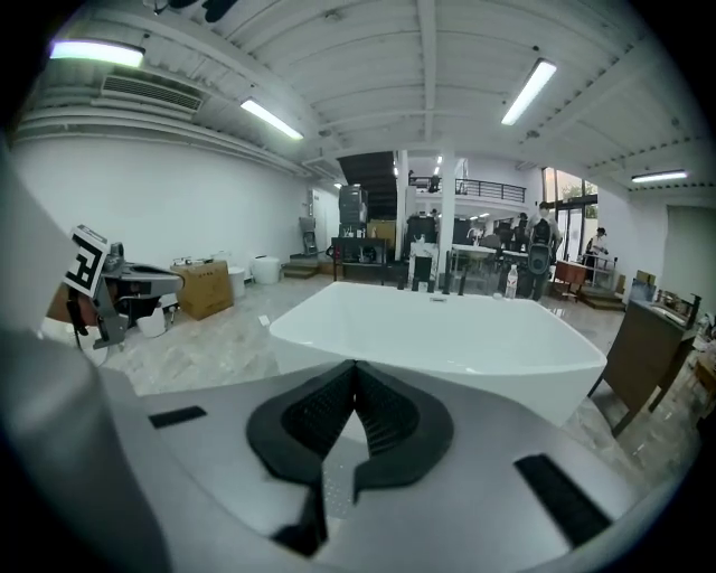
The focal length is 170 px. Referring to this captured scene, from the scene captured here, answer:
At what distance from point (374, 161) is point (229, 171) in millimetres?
2890

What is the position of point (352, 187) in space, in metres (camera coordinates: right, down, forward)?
(-0.139, -1.959, 3.296)

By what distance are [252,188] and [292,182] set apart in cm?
130.7

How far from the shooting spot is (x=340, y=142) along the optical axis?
271.0cm

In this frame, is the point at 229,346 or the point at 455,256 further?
the point at 455,256

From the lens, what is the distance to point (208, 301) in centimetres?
166.2

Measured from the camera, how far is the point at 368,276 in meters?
3.39

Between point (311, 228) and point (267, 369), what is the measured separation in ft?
13.71

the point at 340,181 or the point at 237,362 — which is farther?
the point at 340,181

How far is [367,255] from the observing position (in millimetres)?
3391

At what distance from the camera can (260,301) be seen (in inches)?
88.02

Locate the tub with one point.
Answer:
(448, 329)

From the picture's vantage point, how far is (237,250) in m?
2.72

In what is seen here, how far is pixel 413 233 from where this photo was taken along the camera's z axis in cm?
311.7

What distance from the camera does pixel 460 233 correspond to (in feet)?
9.11

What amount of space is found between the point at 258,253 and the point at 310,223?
1838 millimetres

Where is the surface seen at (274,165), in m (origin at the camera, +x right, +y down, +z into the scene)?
(-1.807, -2.462, 2.971)

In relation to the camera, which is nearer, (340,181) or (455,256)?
(455,256)
